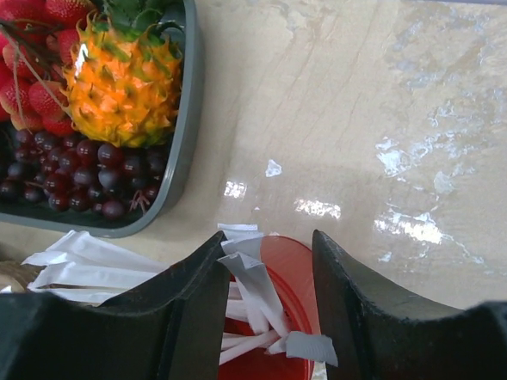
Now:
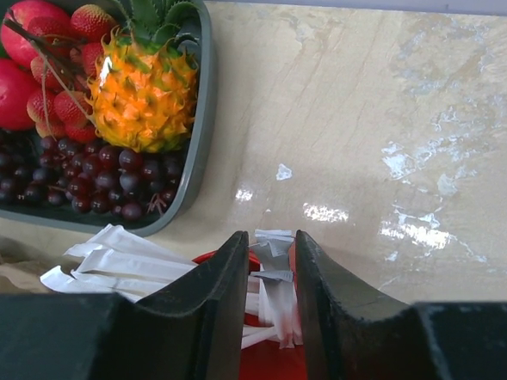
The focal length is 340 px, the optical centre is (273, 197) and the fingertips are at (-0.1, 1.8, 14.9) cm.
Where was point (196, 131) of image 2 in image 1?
[180, 125]
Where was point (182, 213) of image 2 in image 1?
[166, 211]
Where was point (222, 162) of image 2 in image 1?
[209, 158]
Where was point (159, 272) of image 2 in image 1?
[131, 282]
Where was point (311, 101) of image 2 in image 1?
[302, 94]
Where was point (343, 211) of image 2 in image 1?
[335, 209]
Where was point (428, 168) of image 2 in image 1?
[424, 164]
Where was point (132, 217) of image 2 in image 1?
[113, 215]
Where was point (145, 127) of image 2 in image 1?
[125, 120]
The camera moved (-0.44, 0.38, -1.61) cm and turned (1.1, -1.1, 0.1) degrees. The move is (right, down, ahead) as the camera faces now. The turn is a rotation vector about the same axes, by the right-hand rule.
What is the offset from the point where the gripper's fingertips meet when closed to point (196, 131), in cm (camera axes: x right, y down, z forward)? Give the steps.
Match in image 1: (180, 125)
Lens distortion: small
With the camera's turn undone = (180, 125) rotated by (-1.1, 1.1, -0.1) degrees = (187, 132)
Disparity in x = 187 - 196 = -9 px, too small to triangulate
Depth: about 30.9 cm
Right of the camera = (x - centre x) * depth / focal length = (196 - 273) * 30.9 / 340 = -7.0 cm
Down from the camera = (y - centre y) * depth / focal length = (131 - 197) * 30.9 / 340 = -6.0 cm
Offset = (right, down, depth) - fingertips = (-7.0, -6.0, 30.9) - (-0.1, 1.8, 14.9) = (-6.9, -7.8, 16.0) cm
Would closing now pinch that exact spot? no
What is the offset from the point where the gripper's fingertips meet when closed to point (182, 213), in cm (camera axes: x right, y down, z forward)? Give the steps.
Match in image 1: (166, 211)
Lens distortion: small
With the camera's turn undone = (166, 211) rotated by (-1.1, 1.1, -0.1) degrees = (173, 218)
Disparity in x = 173 - 182 = -9 px, too small to triangulate
Depth: about 36.1 cm
Right of the camera = (x - centre x) * depth / focal length = (182 - 273) * 36.1 / 340 = -9.7 cm
Down from the camera = (y - centre y) * depth / focal length = (213 - 197) * 36.1 / 340 = 1.7 cm
Offset = (right, down, depth) - fingertips = (-9.7, 1.7, 36.1) - (-0.1, 1.8, 14.9) = (-9.6, -0.1, 21.2) cm
Would closing now pinch that exact spot? no
